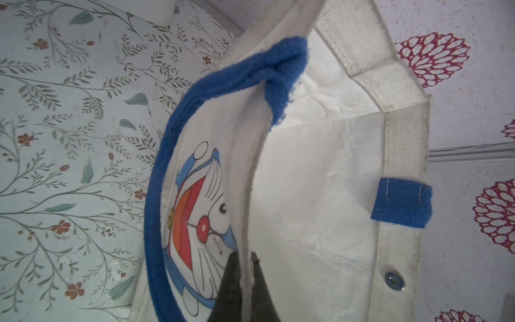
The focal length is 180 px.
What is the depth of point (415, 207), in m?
0.159
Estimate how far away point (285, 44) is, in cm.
6.6
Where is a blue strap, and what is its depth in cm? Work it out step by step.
Position in the image: (403, 199)
Endpoints: (399, 224), (407, 180)
Apparent size = √((407 - 399)² + (224 - 180)²) = 45 px
True size ≈ 3.9 cm
Depth = focal length × true size / apparent size = 180 × 3.9 / 45 = 15.6 cm
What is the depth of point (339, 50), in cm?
13.0
